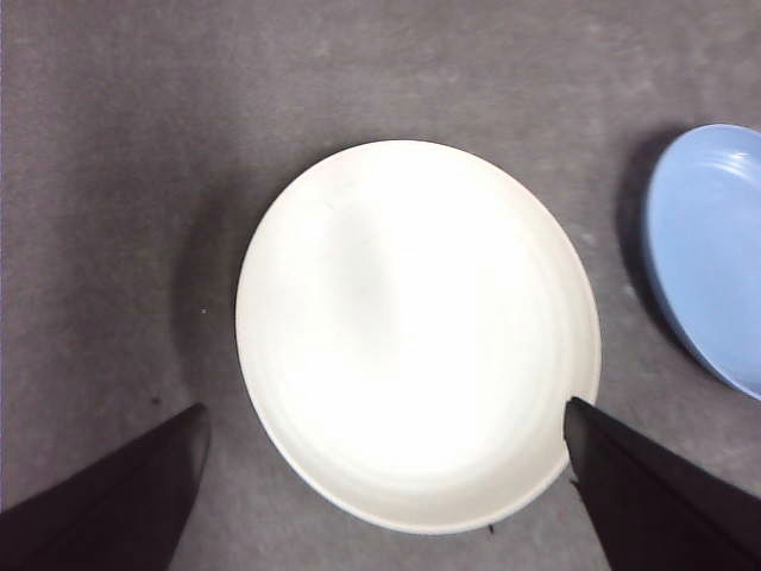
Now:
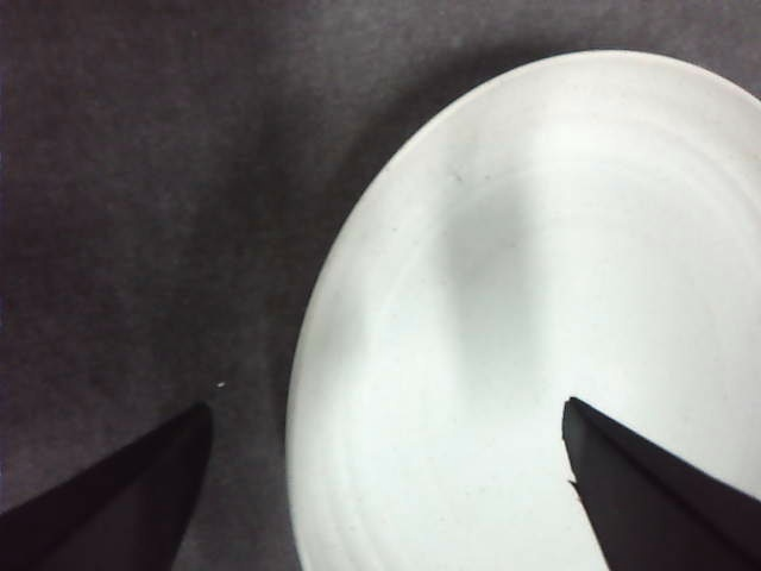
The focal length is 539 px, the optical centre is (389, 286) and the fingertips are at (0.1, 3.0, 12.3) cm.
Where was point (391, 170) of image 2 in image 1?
[287, 194]
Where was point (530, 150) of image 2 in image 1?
[369, 191]
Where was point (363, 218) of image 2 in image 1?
[273, 217]
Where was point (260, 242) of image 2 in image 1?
[225, 238]
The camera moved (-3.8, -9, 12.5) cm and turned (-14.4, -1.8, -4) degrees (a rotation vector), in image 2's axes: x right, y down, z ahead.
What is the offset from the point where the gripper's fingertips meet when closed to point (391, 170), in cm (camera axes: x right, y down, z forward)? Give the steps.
In image 1: (287, 194)
Lens distortion: small
With the camera's turn undone = (287, 194) rotated by (14.4, 1.8, 4) degrees = (309, 39)
Shift in y = 39 - 170 = -131 px
Pixels from centre = 39 - 286 = -247 px
Depth = (focal length × move down - pixels from centre × move ahead) / shift = (539 × (-9) - (-247) × 12.5) / (-131) = (-4851 - (-3087.5)) / (-131) = -1763.5 / (-131) = 13.5 cm
Right of the camera = (x - centre x) × depth / focal length = (391 - 389) × 13.5 / 539 = 0.1 cm
Down from the camera = (y - centre y) × depth / focal length = (170 - 286) × 13.5 / 539 = -2.9 cm
Offset = (right, down, depth) - fingertips = (0.1, -2.9, 13.5) - (0.1, 3.0, 12.3) = (0.0, -5.9, 1.2) cm
If I closed now, would that point be between the fingertips? no
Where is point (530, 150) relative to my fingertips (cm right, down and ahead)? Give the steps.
In image 1: (369, 191)
Lens distortion: small
With the camera's turn undone = (369, 191) rotated by (14.4, 1.8, 4) degrees = (397, 41)
Shift in x = 397 - 530 = -133 px
Pixels from centre = 397 - 389 = 8 px
Depth = (focal length × move right - pixels from centre × move ahead) / shift = (539 × (-3.8) - 8 × 12.5) / (-133) = (-2048.2 - 100) / (-133) = -2148.2 / (-133) = 16.2 cm
Right of the camera = (x - centre x) × depth / focal length = (530 - 389) × 16.2 / 539 = 4.2 cm
Down from the camera = (y - centre y) × depth / focal length = (150 - 286) × 16.2 / 539 = -4.1 cm
Offset = (right, down, depth) - fingertips = (4.2, -4.1, 16.2) - (0.1, 3.0, 12.3) = (4.1, -7.1, 3.9) cm
If I closed now, would that point be between the fingertips? no
